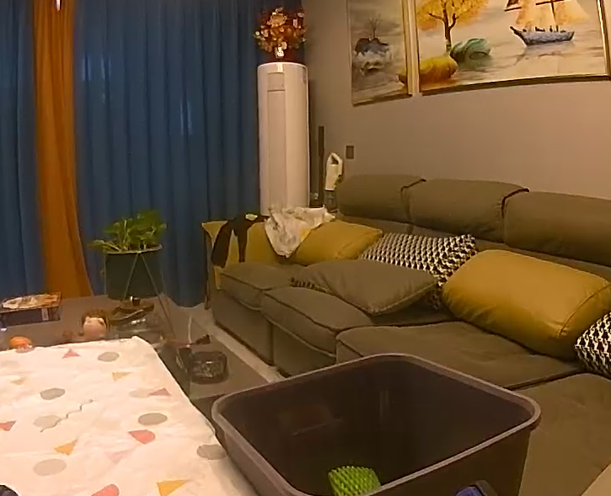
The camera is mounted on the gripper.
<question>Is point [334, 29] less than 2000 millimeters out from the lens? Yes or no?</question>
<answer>no</answer>
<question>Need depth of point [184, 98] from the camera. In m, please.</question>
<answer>Around 3.418 meters.</answer>
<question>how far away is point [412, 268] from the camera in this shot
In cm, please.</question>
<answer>Looks like 210.2 centimeters.</answer>
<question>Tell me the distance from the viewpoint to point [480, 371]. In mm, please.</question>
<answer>Estimated at 1383 millimeters.</answer>
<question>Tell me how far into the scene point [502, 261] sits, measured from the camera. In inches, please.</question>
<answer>Roughly 72.9 inches.</answer>
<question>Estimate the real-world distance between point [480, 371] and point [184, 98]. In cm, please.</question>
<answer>Around 277.4 centimeters, point to point.</answer>
